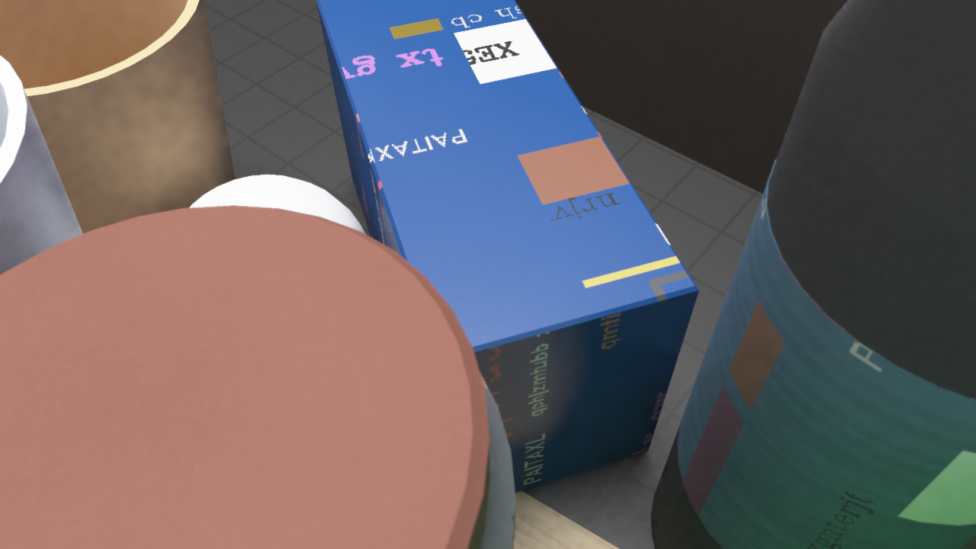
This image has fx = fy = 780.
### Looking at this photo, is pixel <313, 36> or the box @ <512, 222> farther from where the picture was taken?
pixel <313, 36>

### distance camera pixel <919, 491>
approx. 111 mm

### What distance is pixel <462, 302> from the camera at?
approx. 157 mm

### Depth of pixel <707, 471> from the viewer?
approx. 151 mm

